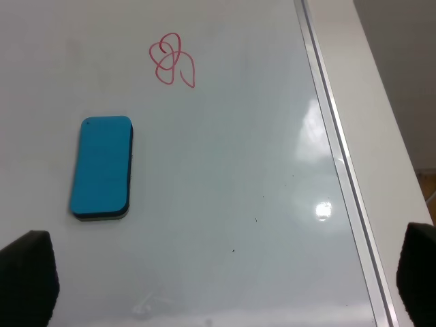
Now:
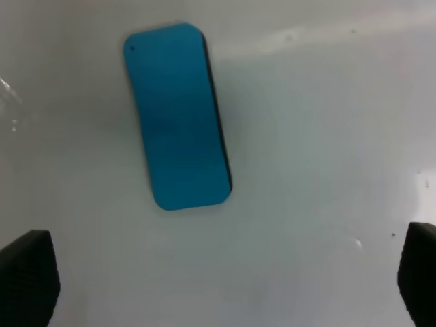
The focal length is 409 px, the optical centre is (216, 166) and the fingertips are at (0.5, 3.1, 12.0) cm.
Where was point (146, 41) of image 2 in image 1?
[97, 121]
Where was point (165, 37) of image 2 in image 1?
[110, 120]
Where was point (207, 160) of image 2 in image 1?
[115, 186]
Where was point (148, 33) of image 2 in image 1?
[100, 117]
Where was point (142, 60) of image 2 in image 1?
[91, 129]
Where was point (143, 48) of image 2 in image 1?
[94, 124]
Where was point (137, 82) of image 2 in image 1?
[84, 139]
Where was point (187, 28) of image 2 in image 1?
[124, 118]
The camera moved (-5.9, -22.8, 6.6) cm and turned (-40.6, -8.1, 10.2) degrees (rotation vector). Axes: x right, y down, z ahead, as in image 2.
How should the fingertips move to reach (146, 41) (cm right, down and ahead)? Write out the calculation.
In image 1: (97, 121)
Lens distortion: small
Without the rotation = (97, 121) rotated by (40.6, 8.1, -10.2) degrees = (84, -226)
Parallax in y = -226 - 41 = -267 px
Pixels from centre = -226 - 166 = -392 px
Depth = (focal length * move down - pixels from centre * move ahead) / parallax = (409 * (-22.8) - (-392) * 6.6) / (-267) = (-9325.2 - (-2587.2)) / (-267) = -6738 / (-267) = 25.2 cm
Right of the camera = (x - centre x) * depth / focal length = (146 - 216) * 25.2 / 409 = -4.3 cm
Down from the camera = (y - centre y) * depth / focal length = (41 - 166) * 25.2 / 409 = -7.7 cm
Offset = (right, down, depth) - fingertips = (-4.3, -7.7, 25.2) - (0.5, 3.1, 12.0) = (-4.8, -10.8, 13.2) cm
Between the fingers? no
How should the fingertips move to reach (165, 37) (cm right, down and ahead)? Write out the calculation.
In image 1: (110, 120)
Lens distortion: small
Without the rotation = (110, 120) rotated by (40.6, 8.1, -10.2) degrees = (99, -233)
Parallax in y = -233 - 37 = -270 px
Pixels from centre = -233 - 166 = -399 px
Depth = (focal length * move down - pixels from centre * move ahead) / parallax = (409 * (-22.8) - (-399) * 6.6) / (-270) = (-9325.2 - (-2633.4)) / (-270) = -6691.8 / (-270) = 24.8 cm
Right of the camera = (x - centre x) * depth / focal length = (165 - 216) * 24.8 / 409 = -3.1 cm
Down from the camera = (y - centre y) * depth / focal length = (37 - 166) * 24.8 / 409 = -7.8 cm
Offset = (right, down, depth) - fingertips = (-3.1, -7.8, 24.8) - (0.5, 3.1, 12.0) = (-3.6, -10.9, 12.8) cm
Between the fingers? no
